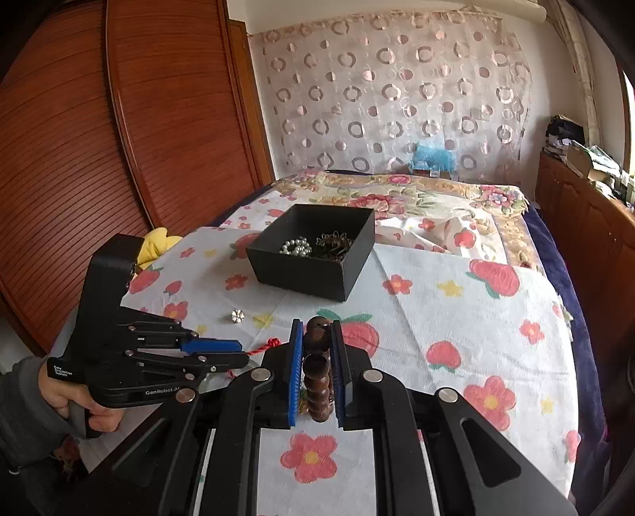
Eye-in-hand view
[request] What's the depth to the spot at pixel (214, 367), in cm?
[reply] 17.7 cm
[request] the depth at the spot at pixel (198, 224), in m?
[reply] 1.042 m
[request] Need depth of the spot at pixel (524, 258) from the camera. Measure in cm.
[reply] 62.6 cm
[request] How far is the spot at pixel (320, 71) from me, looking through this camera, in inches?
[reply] 61.0 in
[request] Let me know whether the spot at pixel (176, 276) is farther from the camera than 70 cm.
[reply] No
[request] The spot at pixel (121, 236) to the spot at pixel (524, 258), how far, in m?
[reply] 1.002 m
